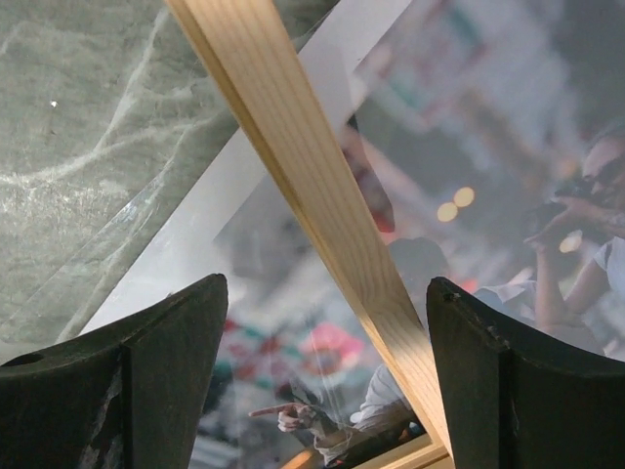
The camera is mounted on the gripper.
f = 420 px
Q1. the depth at pixel (620, 236), in centimetres? Tell me briefly.
A1. It's roughly 18.3 centimeters from the lens.

Q2. how far is pixel (189, 68) from pixel (611, 354) in real life
(in centimetres) Tell me briefly.
A2. Just about 25.0 centimeters.

Q3. Estimate depth: pixel (33, 203). (in centimetres) Tell me briefly.
A3. Pixel (33, 203) sits about 14.5 centimeters away.

Q4. Depth estimate for pixel (611, 354), please. (in centimetres) Tell me briefly.
A4. Approximately 22.1 centimeters.

Q5. does the camera sit more than 30 centimeters from pixel (189, 68)
Reply YES or NO.
A5. NO.

Q6. How much distance separates the camera from pixel (138, 156), in centimetres? Tell me briefly.
A6. Close to 14.2 centimeters.

